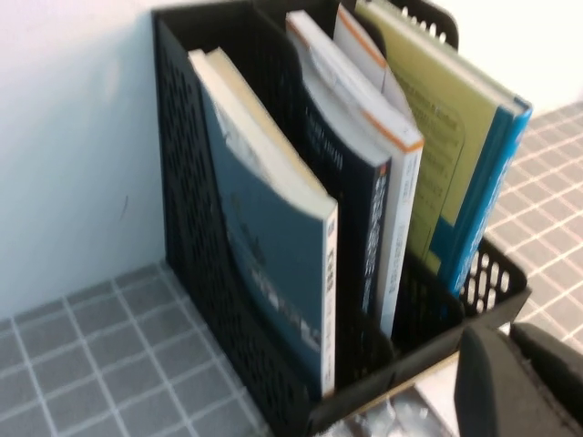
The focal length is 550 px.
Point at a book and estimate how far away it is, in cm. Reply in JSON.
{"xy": [280, 214], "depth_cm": 32.5}
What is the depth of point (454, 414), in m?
0.45
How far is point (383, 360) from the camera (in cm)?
45.0
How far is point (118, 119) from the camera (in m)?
0.48
